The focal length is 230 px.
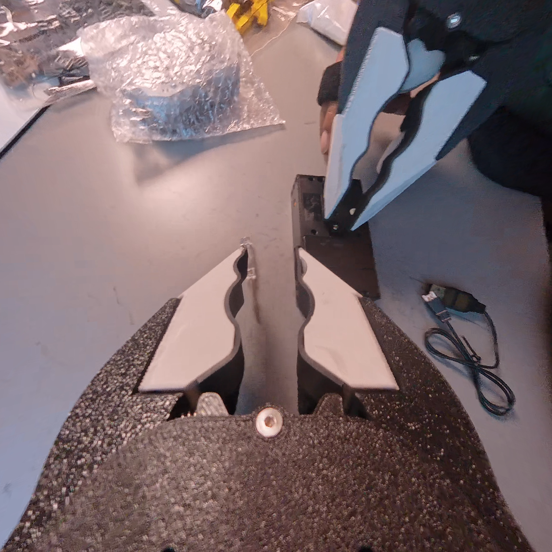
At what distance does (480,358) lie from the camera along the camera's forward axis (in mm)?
169

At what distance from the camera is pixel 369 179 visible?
0.231 meters

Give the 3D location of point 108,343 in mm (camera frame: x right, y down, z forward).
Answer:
(-109, 44, 151)

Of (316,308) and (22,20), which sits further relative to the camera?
(22,20)

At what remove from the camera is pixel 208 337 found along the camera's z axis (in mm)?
78

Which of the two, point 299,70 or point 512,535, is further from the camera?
point 299,70

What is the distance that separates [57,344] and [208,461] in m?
0.161

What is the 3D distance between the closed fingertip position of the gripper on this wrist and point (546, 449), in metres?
0.241

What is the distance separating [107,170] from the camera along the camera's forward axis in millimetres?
192

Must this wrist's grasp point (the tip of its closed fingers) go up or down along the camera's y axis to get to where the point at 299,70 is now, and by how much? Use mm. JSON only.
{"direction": "up", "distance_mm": 226}

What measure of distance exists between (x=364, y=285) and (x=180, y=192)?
0.167 metres

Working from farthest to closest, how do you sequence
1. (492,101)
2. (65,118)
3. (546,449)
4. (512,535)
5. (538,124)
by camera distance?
(538,124) → (65,118) → (546,449) → (492,101) → (512,535)

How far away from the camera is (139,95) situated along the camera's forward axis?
0.580 feet

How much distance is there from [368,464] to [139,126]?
241mm

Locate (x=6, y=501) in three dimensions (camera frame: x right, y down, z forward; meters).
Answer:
(-0.139, 0.117, 0.120)

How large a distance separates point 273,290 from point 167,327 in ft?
0.345

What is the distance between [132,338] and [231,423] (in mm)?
49

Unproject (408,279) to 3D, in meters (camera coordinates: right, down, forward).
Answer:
(0.115, 0.003, 0.199)

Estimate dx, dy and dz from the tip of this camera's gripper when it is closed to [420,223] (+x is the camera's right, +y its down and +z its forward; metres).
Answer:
(0.138, -0.035, 0.069)

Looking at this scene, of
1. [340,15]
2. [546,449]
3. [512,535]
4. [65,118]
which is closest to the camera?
[512,535]

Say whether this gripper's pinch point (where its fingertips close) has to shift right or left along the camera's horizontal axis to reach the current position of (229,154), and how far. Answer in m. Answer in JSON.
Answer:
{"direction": "left", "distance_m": 0.043}

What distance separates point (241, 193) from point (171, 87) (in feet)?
0.317

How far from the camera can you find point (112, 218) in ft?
0.589

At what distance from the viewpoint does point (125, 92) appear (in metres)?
0.175

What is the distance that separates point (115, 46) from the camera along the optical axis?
187mm

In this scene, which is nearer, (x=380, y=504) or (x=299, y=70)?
(x=380, y=504)

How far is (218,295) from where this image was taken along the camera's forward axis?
0.317ft
